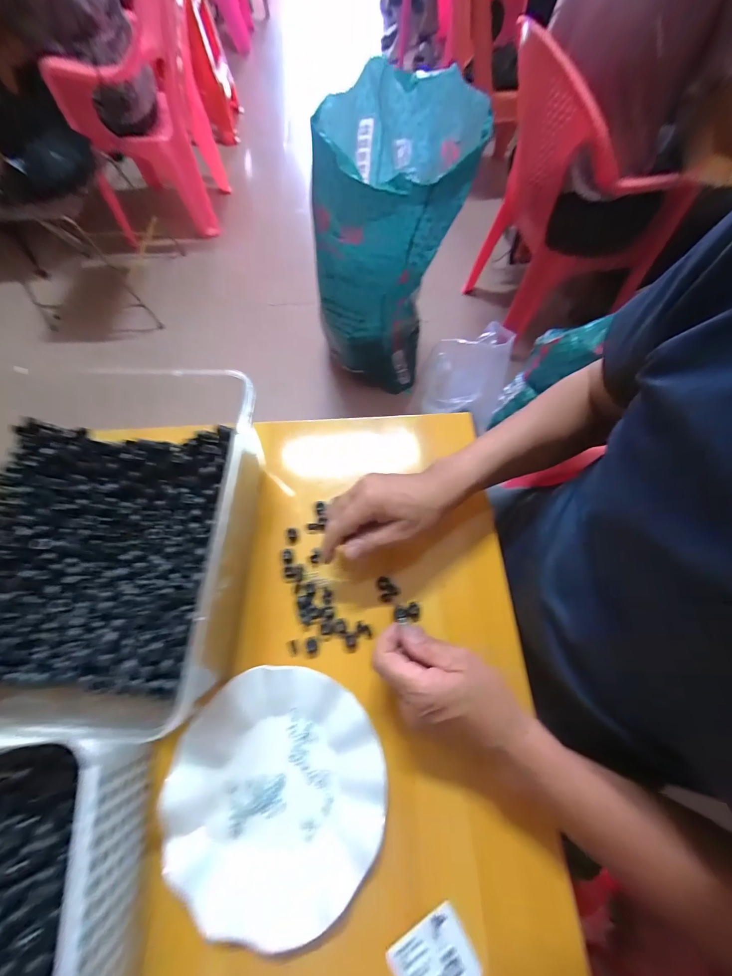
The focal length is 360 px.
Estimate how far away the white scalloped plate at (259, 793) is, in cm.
32.6
